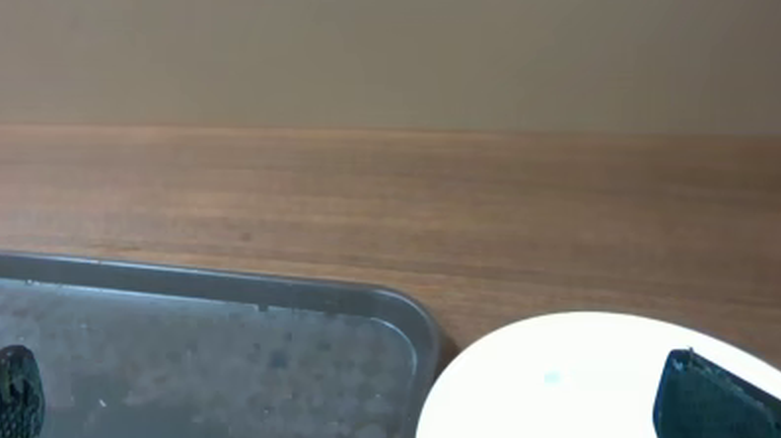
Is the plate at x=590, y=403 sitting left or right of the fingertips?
right
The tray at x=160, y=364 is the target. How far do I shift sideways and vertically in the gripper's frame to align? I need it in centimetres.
10.8 left, 19.2 down
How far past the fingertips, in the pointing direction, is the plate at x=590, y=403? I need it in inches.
6.2
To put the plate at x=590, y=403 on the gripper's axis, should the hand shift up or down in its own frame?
down
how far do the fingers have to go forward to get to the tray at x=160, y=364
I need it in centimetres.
20.4
